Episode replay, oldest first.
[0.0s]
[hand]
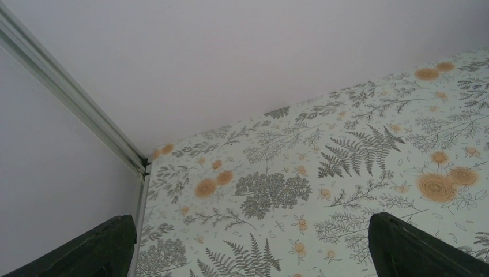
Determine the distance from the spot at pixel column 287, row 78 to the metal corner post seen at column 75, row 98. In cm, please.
39.1
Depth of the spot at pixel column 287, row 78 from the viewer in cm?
50.3
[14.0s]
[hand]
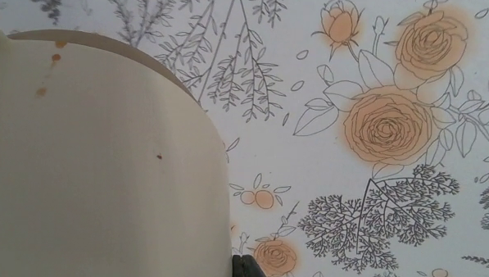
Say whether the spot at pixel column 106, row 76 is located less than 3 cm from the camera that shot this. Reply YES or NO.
NO
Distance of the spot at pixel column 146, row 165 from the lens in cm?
6.3
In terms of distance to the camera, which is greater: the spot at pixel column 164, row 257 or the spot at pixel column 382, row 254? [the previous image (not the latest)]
spot at pixel column 164, row 257
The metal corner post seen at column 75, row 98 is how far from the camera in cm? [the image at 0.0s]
43.3
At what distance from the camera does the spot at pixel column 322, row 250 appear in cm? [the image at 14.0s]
21.8
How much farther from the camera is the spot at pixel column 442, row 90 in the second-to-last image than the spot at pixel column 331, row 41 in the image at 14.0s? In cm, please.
29.3
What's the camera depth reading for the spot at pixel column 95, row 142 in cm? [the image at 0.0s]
47.8
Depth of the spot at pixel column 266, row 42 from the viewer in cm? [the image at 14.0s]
17.8
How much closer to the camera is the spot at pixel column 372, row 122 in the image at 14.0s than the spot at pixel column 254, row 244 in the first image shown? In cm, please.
18.9
